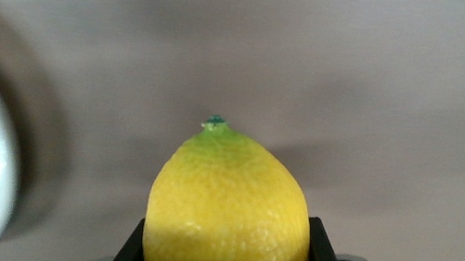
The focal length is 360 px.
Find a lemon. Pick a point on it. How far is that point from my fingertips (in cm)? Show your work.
Where the fingertips would meet: pixel (231, 230), depth ≈ 16.4 cm
Lemon: pixel (225, 241), depth ≈ 10.7 cm
Forward = object depth − fingertip depth = 10.7 − 16.4 = -5.7 cm
Right of the fingertips ≈ 0.2 cm
Down from the fingertips ≈ -1.7 cm
Total distance = √(forward² + right² + down²) = √((-5.7)² + 0.2² + (-1.7)²) = 6.0 cm
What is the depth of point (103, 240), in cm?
24.5
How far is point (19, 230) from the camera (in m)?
0.248
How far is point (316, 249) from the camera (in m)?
0.126
